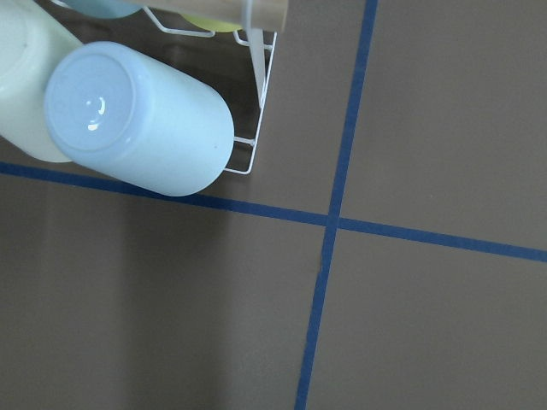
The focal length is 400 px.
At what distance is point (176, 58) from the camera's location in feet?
1.073

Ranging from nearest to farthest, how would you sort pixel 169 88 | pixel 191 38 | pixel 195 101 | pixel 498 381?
pixel 169 88
pixel 195 101
pixel 191 38
pixel 498 381

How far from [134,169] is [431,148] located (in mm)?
250

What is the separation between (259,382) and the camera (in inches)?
13.59

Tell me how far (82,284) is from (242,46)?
0.797 ft

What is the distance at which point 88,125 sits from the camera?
174 mm

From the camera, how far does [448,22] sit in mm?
331

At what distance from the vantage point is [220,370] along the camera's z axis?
1.129ft

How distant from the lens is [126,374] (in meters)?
0.343

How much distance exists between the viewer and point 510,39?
332 millimetres

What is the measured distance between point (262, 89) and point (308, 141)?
0.057 m

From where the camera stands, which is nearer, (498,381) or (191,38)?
(191,38)

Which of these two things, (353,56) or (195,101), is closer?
(195,101)

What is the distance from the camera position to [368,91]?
13.12 inches

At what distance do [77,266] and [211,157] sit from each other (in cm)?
19.1

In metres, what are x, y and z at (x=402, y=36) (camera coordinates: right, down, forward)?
(0.107, -0.140, 0.331)

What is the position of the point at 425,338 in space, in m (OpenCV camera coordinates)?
(0.132, 0.118, 0.345)

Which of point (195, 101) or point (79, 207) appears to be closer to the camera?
point (195, 101)

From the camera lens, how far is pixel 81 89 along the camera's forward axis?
17.5 centimetres

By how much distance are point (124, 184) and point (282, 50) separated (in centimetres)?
17.4

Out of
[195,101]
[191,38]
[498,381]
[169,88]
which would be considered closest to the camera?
[169,88]

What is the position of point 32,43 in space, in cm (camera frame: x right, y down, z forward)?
(-10.8, -7.2, 17.5)

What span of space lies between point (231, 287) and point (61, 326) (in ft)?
0.492
